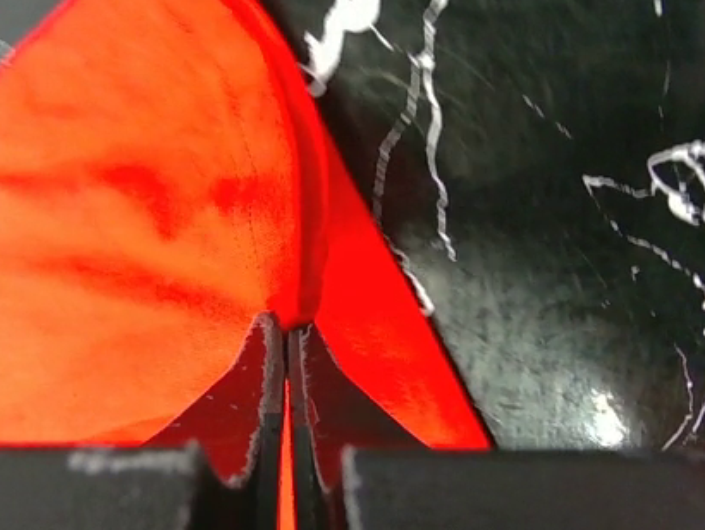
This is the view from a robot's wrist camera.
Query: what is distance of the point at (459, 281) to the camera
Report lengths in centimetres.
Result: The point at (459, 281) sits about 17.2 centimetres away.
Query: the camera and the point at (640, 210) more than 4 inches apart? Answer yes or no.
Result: Yes.
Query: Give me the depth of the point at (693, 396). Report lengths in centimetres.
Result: Estimated at 16.1 centimetres.
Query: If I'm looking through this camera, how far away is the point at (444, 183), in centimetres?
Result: Estimated at 16.5 centimetres.
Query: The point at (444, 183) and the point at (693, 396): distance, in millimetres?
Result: 75 millimetres
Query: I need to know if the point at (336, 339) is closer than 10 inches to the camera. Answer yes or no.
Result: Yes.
